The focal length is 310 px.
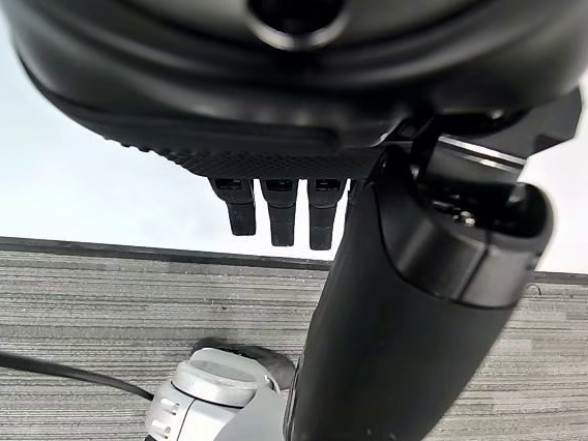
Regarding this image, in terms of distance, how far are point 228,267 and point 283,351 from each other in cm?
17.9

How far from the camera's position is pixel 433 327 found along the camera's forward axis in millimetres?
61

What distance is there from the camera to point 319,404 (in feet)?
0.275

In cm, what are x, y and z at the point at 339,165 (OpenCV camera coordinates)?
(1.2, -1.5, 8.2)

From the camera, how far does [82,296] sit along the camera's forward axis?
0.547m

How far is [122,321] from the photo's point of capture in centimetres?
54.2

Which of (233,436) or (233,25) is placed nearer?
(233,25)

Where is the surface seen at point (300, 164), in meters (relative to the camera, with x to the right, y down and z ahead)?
(0.002, -0.015, 0.083)

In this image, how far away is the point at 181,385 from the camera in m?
0.333

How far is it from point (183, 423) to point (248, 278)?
292 millimetres

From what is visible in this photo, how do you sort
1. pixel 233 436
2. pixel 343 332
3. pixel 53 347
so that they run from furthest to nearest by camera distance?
1. pixel 53 347
2. pixel 233 436
3. pixel 343 332

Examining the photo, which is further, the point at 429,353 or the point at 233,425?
the point at 233,425

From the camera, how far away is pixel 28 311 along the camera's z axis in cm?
53.4

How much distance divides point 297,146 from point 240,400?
12.51 inches

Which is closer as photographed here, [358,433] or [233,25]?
[233,25]

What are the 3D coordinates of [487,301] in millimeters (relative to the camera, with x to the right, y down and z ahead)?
(37, 15, 57)

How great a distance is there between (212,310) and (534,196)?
556 millimetres

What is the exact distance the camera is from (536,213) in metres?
0.057

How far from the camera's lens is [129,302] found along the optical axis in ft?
1.800

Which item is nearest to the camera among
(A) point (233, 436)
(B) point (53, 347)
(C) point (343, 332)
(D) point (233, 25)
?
(D) point (233, 25)

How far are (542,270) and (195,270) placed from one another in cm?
70.6

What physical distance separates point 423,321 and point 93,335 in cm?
61.8

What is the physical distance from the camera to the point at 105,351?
20.84 inches
